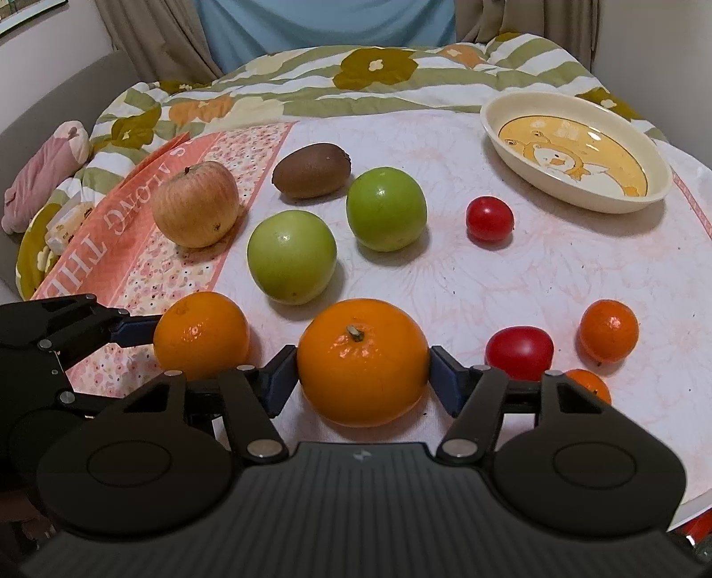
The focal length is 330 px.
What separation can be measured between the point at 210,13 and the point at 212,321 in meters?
1.68

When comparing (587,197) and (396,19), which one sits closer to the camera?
(587,197)

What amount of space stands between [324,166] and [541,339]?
19.8cm

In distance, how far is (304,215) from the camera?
190 millimetres

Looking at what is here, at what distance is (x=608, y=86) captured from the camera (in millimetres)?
910

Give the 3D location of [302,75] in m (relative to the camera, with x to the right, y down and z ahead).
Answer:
(-0.186, -0.644, 0.933)

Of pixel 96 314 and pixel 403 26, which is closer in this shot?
pixel 96 314

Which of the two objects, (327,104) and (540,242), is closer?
(540,242)

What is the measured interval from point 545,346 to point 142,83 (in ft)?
5.01

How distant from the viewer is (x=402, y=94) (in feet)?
2.48

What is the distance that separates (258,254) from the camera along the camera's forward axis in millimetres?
183

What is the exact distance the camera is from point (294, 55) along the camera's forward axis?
1.02 metres

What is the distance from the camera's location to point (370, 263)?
220 mm

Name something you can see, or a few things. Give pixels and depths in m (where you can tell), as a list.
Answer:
- kiwi (312, 171): 0.252 m
- cream bear-print dish (503, 134)
- table (556, 276): 0.191 m
- russet apple (196, 209): 0.218 m

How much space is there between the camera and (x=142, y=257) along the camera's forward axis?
0.867 feet

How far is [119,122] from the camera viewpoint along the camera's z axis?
0.88 meters

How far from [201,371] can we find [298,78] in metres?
1.04

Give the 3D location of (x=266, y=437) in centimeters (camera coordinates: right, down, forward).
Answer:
(-1.9, 3.4, 6.1)
